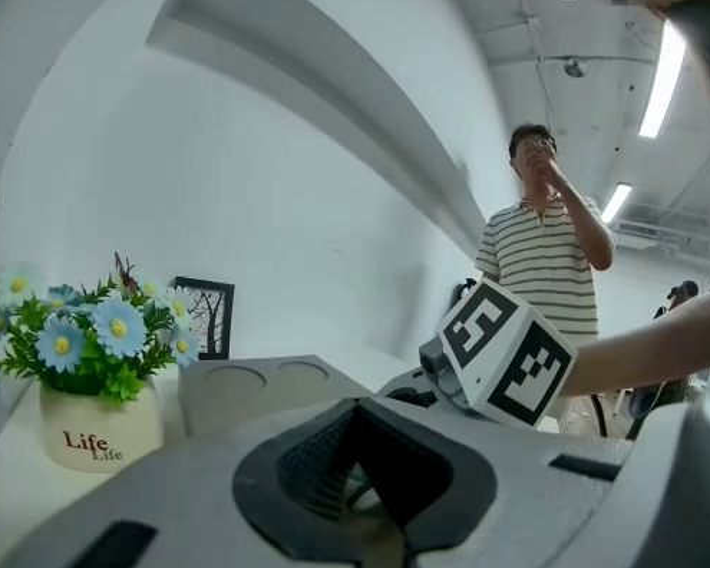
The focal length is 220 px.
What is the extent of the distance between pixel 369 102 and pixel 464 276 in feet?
4.398

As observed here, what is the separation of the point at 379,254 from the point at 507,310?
637mm

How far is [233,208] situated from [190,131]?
0.567 feet

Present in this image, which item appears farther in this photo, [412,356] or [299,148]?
[412,356]

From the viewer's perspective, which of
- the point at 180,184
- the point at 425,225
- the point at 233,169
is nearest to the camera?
the point at 180,184

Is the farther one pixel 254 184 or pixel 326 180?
pixel 326 180

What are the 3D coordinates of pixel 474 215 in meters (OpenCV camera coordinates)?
(0.699, -0.406, 1.161)

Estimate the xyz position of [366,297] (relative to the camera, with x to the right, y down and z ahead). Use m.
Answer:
(0.039, 0.046, 0.725)

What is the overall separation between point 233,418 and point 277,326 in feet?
1.077

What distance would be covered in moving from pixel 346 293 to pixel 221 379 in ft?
1.476

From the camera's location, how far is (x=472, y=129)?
0.902 metres

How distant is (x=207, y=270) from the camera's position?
1.202ft

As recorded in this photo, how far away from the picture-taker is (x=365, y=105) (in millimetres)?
546

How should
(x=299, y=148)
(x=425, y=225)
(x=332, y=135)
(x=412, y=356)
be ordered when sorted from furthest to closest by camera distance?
(x=412, y=356)
(x=425, y=225)
(x=332, y=135)
(x=299, y=148)

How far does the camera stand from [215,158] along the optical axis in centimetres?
34.2

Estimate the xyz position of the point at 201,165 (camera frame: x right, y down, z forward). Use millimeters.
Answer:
(-283, -224, 326)

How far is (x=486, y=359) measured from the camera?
0.110 m

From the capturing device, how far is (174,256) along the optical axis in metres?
0.319

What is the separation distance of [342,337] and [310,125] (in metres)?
0.606

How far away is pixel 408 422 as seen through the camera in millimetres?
73

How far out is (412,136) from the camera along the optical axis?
25.53 inches

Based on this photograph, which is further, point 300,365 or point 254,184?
point 254,184

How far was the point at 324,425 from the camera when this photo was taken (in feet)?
0.242
